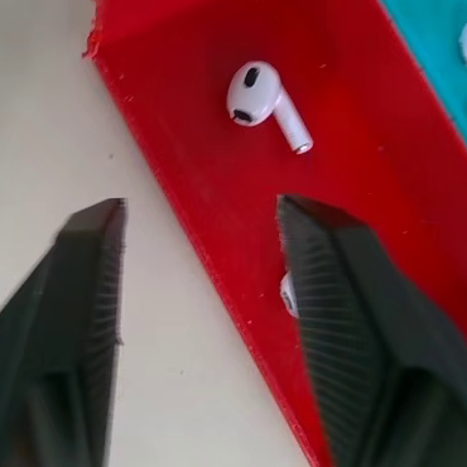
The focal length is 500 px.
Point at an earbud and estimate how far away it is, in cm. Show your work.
Position in the image: (256, 96)
Edge pixels: (242, 125), (290, 100)
Apparent size = sqrt((290 - 242)^2 + (125 - 100)^2) = 54 px
True size ≈ 2.2 cm
Distance from the camera = focal length * true size / apparent size = 500 * 2.2 / 54 = 20.4 cm
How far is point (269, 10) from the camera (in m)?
0.216
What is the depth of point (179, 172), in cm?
19.3
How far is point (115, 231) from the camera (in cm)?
8.7
